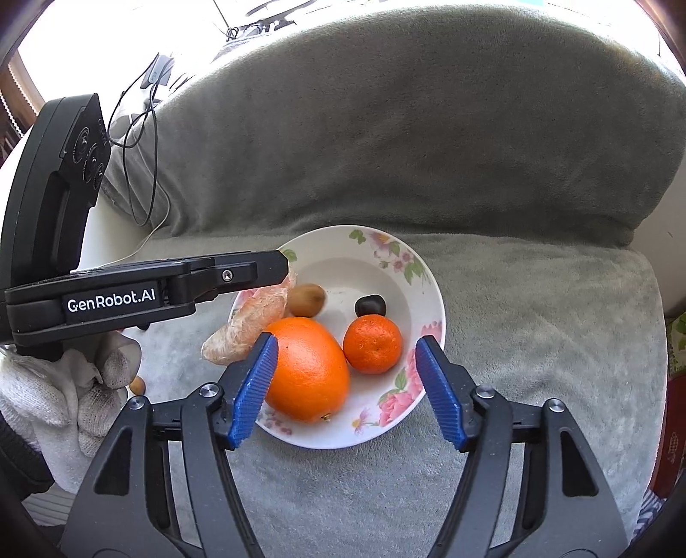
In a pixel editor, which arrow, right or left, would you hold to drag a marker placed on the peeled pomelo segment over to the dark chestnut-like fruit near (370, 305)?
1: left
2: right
2
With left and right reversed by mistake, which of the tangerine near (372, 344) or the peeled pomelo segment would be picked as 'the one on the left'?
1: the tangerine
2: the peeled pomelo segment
1
